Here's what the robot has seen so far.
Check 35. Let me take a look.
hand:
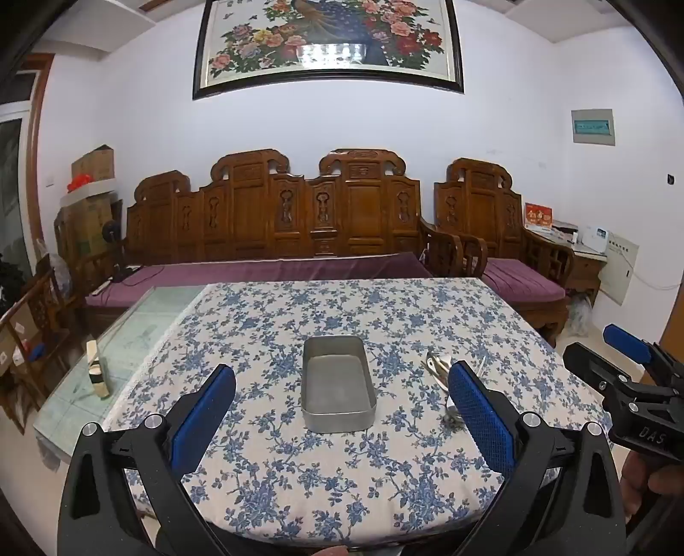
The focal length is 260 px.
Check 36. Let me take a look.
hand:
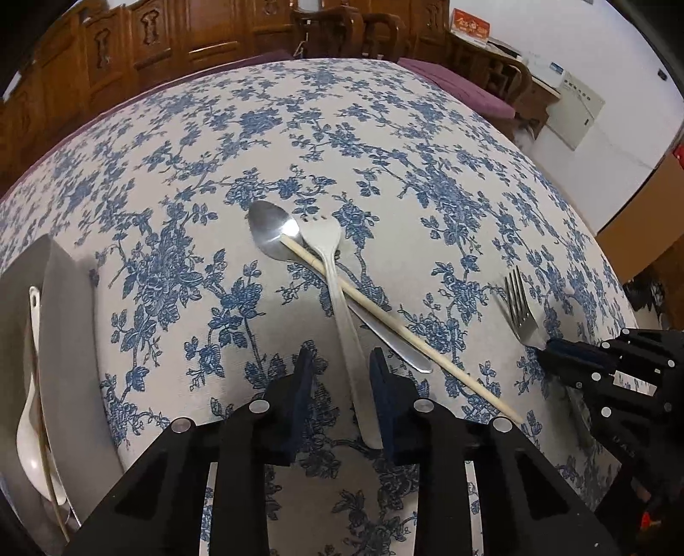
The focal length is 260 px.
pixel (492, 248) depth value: 0.185 m.
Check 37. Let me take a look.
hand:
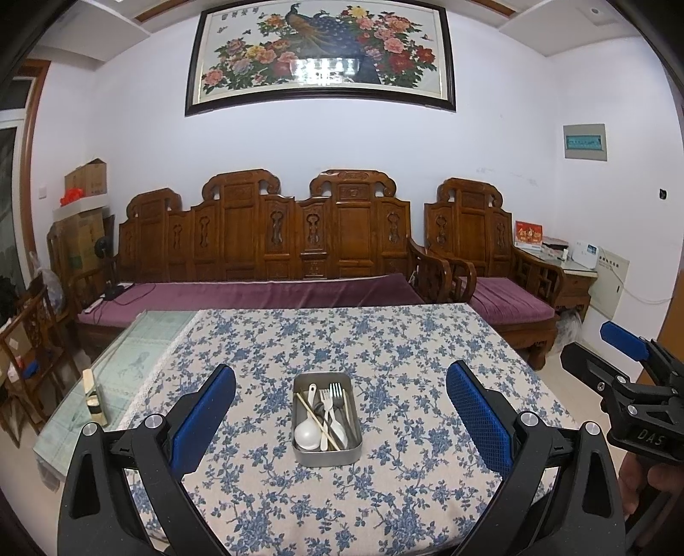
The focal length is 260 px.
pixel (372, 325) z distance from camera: 0.852 m.
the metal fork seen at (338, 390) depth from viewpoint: 0.563 m.
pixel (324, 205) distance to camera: 1.523 m.
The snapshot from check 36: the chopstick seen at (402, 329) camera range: 0.141 m.
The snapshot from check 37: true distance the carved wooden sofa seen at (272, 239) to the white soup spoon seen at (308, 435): 1.294 m.
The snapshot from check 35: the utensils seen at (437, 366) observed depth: 0.524 m.
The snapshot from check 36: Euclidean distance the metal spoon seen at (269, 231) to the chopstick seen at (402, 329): 0.096 m.
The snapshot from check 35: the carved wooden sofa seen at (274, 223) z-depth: 1.522 m.
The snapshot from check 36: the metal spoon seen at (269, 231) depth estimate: 0.151 m.
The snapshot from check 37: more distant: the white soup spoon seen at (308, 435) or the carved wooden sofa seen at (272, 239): The carved wooden sofa.
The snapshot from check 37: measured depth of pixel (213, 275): 1.537 m.
